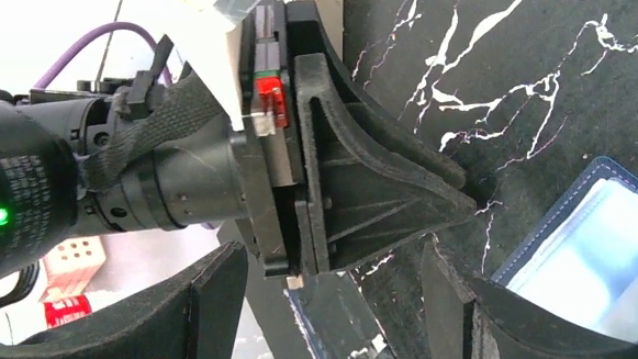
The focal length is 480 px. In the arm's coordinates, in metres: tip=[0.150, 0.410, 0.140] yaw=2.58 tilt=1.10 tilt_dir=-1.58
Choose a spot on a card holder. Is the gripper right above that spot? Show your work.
Card holder: pixel (618, 264)
Where the gripper would land: (517, 227)
Error right in the picture ≈ 0.049 m
Error up in the picture ≈ -0.013 m
Picture right, in the arm's axes = (cos(yaw), sin(yaw)) = (cos(2.58), sin(2.58)) = (-0.846, 0.533)
Picture up, in the arm's axes = (-sin(yaw), cos(yaw)) = (-0.533, -0.846)
Move = error right × picture right + error up × picture up = 0.049 × (-0.846, 0.533) + (-0.013) × (-0.533, -0.846) = (-0.035, 0.037) m
Goal = tip + move = (0.150, 0.410) + (-0.035, 0.037) = (0.115, 0.447) m
Distance to move = √((-0.035)² + 0.037²) = 0.051 m
Lined up (within 0.02 m)? 0.051 ≥ 0.02, so no
